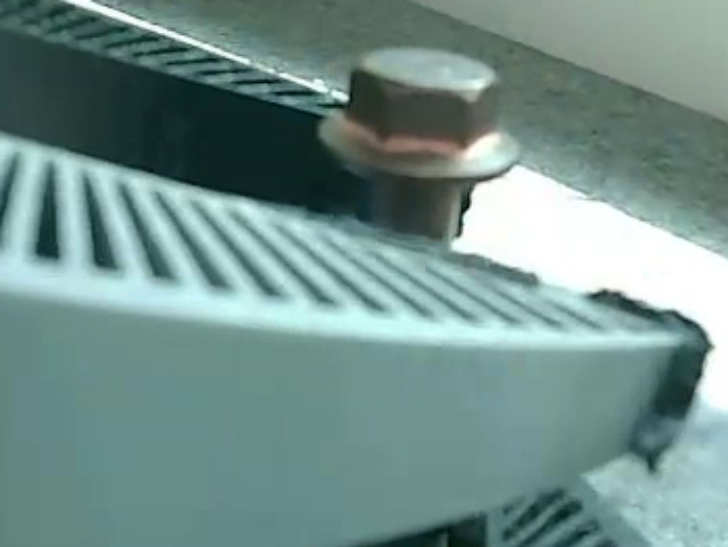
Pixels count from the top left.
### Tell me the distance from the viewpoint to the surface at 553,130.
46.0 centimeters

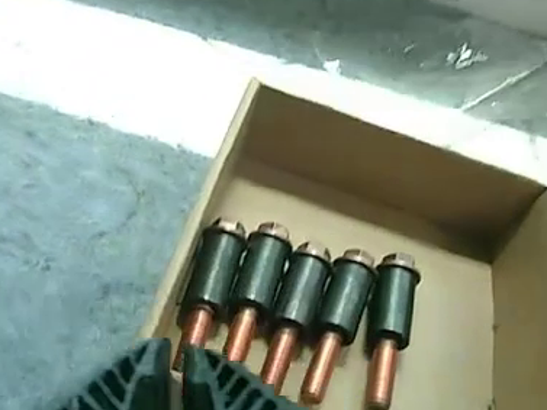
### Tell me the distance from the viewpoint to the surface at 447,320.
30.7 centimeters

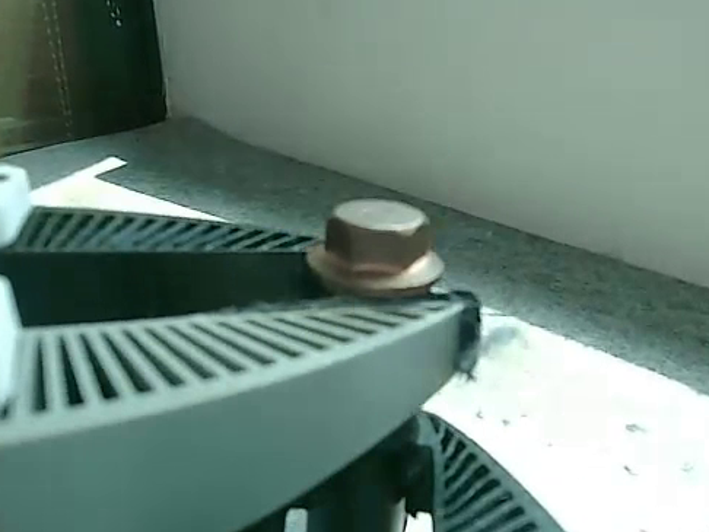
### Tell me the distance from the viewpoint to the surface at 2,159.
66.4 centimeters

